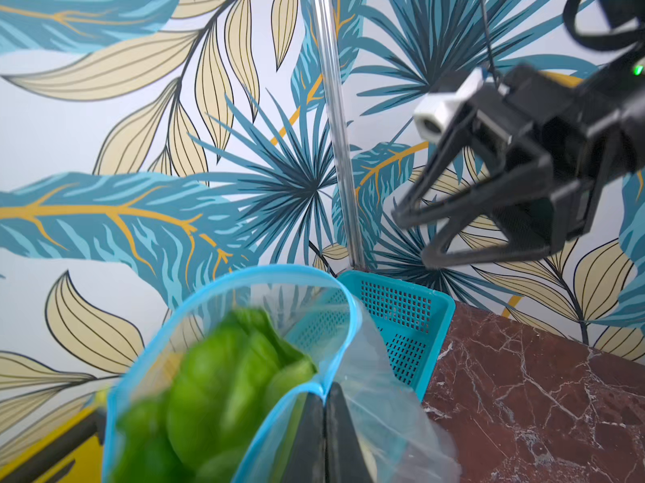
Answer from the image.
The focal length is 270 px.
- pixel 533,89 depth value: 0.14 metres
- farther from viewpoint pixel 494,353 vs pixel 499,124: pixel 494,353
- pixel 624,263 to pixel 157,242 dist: 0.82 metres
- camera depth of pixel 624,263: 0.47 metres
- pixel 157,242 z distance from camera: 0.48 metres
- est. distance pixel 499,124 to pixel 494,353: 0.55 metres
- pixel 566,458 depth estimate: 0.39 metres
